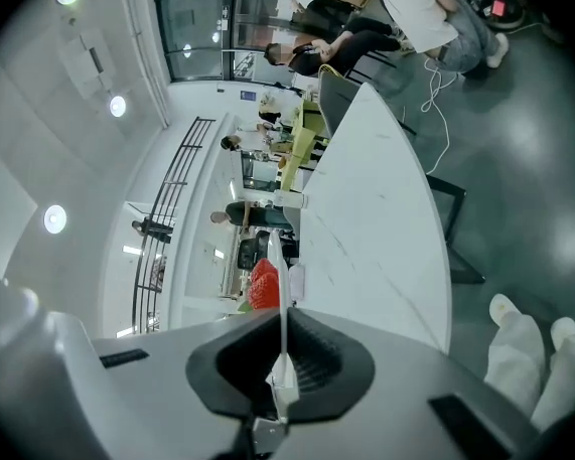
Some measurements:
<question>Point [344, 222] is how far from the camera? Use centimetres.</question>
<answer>44.3 centimetres</answer>
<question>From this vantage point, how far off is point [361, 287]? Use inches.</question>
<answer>12.9 inches</answer>
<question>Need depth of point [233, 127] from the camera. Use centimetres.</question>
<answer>438.9 centimetres</answer>
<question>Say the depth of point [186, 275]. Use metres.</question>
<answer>2.872 metres</answer>
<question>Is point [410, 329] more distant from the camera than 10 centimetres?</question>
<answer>Yes</answer>
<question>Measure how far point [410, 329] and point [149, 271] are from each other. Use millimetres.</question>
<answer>4523 millimetres</answer>
